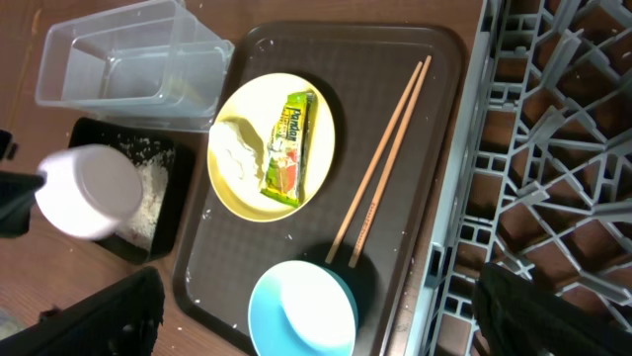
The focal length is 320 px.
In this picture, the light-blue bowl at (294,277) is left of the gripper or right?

left

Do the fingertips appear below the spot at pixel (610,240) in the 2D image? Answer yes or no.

yes

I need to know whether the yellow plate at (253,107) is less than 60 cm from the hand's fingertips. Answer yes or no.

yes

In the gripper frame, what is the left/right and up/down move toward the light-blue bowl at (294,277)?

left 2.1 cm; down 17.6 cm

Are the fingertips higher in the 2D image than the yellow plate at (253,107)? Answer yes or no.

no

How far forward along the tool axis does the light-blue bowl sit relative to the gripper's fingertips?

approx. 20.3 cm

